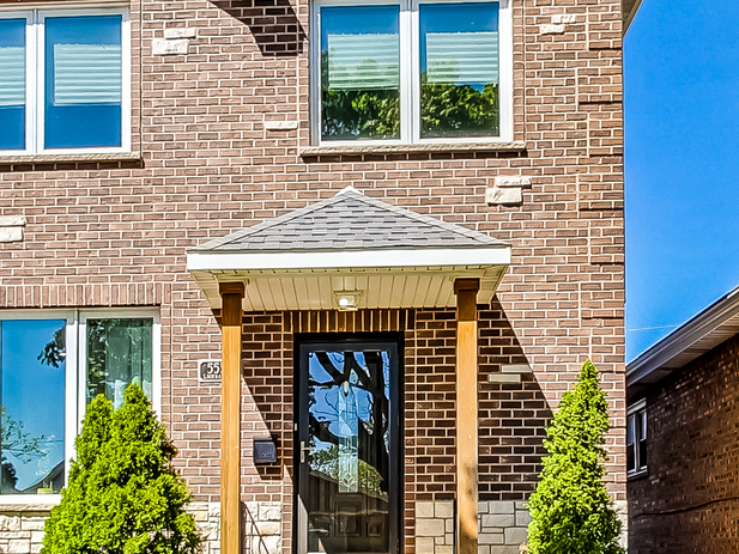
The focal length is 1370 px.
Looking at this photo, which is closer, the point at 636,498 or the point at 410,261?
the point at 410,261

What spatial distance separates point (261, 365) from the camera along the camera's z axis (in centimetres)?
1235

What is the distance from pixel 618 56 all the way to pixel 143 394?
5.22m

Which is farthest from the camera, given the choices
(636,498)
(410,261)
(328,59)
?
(636,498)

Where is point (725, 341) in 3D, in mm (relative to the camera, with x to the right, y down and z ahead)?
(3972, 696, 15899)

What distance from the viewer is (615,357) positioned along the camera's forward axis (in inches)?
486

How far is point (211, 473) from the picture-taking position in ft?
39.8

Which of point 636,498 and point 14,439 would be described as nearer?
point 14,439

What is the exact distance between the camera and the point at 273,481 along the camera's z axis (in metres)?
12.2

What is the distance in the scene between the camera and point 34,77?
12.5 meters

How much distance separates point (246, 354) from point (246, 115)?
217 cm

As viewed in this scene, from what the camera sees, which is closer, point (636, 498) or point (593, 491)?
point (593, 491)

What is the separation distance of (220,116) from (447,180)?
214cm

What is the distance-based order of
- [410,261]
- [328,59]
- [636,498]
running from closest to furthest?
[410,261]
[328,59]
[636,498]

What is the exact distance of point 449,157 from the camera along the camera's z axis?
40.9 ft

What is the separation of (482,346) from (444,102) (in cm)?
224

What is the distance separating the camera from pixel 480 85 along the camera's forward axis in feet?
41.4

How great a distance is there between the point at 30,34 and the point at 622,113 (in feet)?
18.1

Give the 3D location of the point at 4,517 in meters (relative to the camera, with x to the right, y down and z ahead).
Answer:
(-3.24, 2.12, 12.18)

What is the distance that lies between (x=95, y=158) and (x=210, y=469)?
297 centimetres

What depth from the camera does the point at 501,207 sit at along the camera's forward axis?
40.8 ft

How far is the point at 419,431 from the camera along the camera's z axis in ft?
40.5

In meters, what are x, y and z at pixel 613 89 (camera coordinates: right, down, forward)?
(2.19, -1.70, 12.42)
